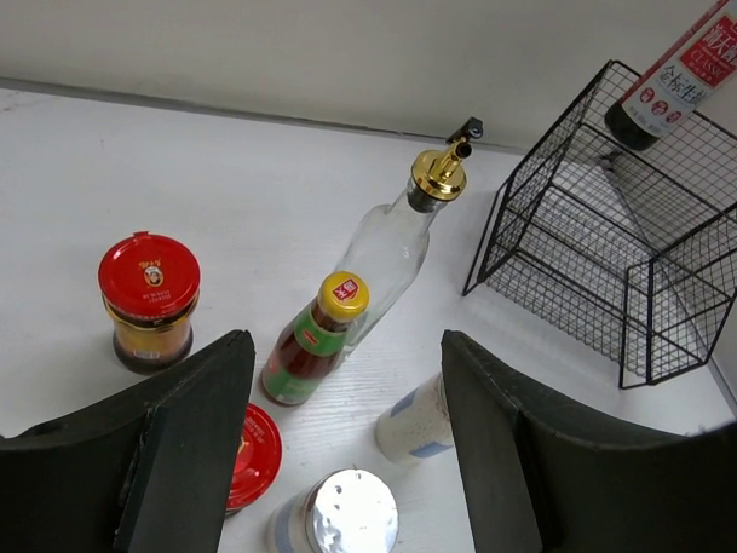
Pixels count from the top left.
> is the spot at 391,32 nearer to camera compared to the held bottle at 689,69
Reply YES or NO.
NO
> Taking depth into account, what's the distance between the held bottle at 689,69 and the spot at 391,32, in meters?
0.33 meters
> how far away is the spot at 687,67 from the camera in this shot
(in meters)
0.47 meters
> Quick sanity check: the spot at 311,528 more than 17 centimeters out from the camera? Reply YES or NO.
YES
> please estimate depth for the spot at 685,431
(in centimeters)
61 centimeters
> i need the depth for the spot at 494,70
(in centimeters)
68 centimeters
